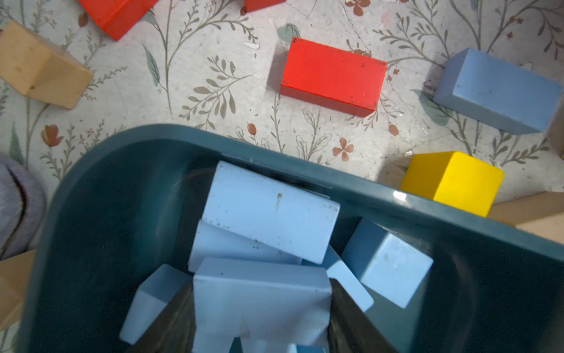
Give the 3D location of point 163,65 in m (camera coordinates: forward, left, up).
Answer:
(0.127, 0.067, 0.066)

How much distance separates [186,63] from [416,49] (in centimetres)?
14.6

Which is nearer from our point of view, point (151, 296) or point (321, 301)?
point (321, 301)

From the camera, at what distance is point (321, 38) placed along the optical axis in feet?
0.405

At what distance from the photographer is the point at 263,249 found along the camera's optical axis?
0.095 m

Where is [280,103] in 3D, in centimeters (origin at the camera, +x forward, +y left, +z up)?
(12.7, -0.8, 4.3)

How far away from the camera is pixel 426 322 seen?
13.1cm

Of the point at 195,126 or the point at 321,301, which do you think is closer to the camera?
the point at 321,301

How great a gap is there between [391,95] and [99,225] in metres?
0.175

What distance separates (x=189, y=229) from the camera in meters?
0.134

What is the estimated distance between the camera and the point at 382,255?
0.340ft

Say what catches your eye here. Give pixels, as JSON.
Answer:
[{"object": "light blue brick", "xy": [262, 293]}]

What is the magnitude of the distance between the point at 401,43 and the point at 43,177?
0.250 metres

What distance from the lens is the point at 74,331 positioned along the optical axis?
89 mm

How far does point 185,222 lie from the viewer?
134 millimetres

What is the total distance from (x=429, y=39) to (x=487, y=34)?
35 mm

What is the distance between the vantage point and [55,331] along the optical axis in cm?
8.2

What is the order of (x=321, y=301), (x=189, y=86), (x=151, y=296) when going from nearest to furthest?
(x=321, y=301) → (x=151, y=296) → (x=189, y=86)
